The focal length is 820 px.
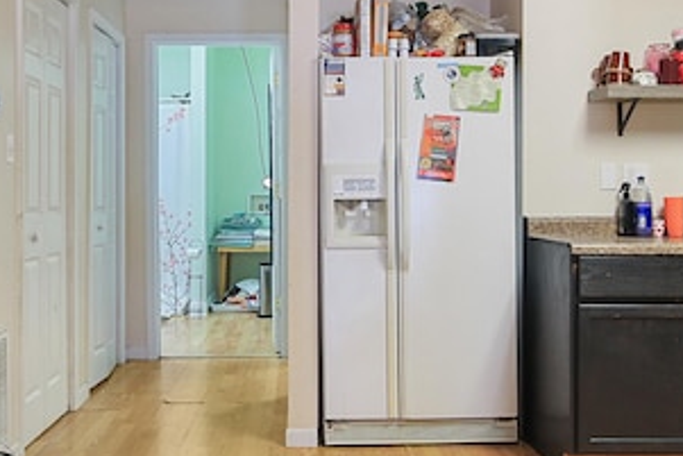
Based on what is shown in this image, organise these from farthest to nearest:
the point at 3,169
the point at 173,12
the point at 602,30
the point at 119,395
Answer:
1. the point at 173,12
2. the point at 119,395
3. the point at 602,30
4. the point at 3,169

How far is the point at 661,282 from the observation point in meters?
3.09

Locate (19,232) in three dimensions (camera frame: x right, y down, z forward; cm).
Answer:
(-129, 2, 325)

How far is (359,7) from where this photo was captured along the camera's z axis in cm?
352

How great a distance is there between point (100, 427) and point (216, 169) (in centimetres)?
380

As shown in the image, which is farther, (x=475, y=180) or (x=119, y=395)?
(x=119, y=395)

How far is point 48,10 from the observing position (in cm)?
367

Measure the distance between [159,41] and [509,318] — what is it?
9.82 feet

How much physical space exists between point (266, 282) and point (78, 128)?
2.90 meters

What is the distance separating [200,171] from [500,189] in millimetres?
3986

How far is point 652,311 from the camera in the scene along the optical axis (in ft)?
10.1

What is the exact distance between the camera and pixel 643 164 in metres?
3.66

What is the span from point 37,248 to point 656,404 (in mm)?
2594

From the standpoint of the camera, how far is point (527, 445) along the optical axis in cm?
357

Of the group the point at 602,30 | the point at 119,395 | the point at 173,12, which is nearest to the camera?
the point at 602,30

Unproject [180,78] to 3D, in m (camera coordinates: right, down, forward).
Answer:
(-1.39, -1.30, 7.00)

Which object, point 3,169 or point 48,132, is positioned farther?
point 48,132

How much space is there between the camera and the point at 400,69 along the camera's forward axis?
3.42m

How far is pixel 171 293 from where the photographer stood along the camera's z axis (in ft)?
22.4

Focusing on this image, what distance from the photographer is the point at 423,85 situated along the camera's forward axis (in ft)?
11.3

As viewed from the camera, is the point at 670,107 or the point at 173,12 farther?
the point at 173,12

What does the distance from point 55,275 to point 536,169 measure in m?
2.26

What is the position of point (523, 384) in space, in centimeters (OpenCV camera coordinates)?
(79, 68, 365)
